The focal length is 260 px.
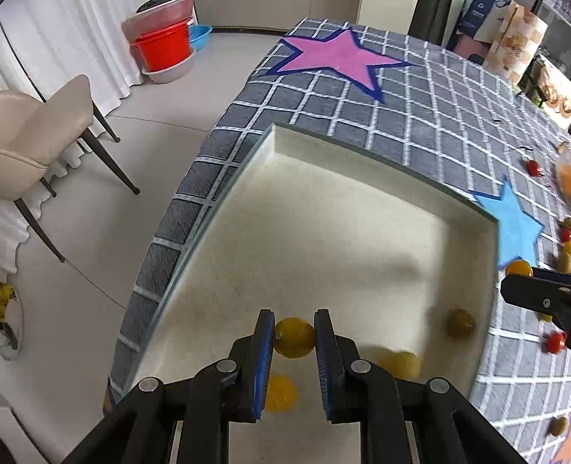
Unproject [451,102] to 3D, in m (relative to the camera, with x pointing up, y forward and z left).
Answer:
(0.189, 0.274, -0.232)

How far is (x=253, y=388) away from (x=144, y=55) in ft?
5.21

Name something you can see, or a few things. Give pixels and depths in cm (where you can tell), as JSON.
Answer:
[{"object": "beige chair", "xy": [17, 132]}, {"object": "cream tray", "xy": [358, 162], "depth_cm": 19.5}, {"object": "yellow fruit", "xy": [294, 336], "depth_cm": 10.2}, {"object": "olive-coloured fruit", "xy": [461, 323], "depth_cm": 14.5}]

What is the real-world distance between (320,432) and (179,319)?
0.12 metres

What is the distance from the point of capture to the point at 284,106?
10.01 inches

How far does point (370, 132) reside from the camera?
0.784 ft

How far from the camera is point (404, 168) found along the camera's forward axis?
0.18 m

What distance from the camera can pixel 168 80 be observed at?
1.17 meters

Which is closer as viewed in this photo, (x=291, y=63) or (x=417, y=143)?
(x=417, y=143)

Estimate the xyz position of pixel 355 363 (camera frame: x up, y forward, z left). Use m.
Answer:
(-0.042, 0.073, -0.022)

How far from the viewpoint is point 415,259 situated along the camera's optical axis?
0.594ft

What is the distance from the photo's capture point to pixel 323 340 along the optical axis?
0.289 ft

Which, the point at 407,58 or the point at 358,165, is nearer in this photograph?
the point at 358,165

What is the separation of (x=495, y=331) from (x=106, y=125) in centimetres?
139.5

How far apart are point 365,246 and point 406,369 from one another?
0.309 ft

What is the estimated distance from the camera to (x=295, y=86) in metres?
0.27

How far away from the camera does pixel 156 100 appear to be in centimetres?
111.7

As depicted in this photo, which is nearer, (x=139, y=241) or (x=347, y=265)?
(x=347, y=265)
